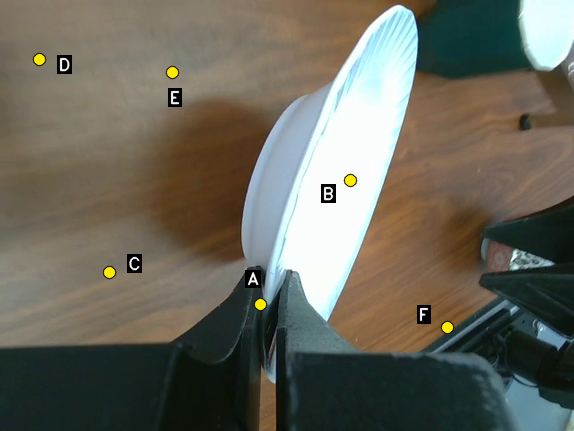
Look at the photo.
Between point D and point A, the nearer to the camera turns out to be point A.
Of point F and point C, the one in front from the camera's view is point C.
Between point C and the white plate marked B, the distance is 0.173 meters.
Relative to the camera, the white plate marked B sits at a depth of 0.221 meters.
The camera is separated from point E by 0.235 meters.
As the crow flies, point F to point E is 0.441 meters.
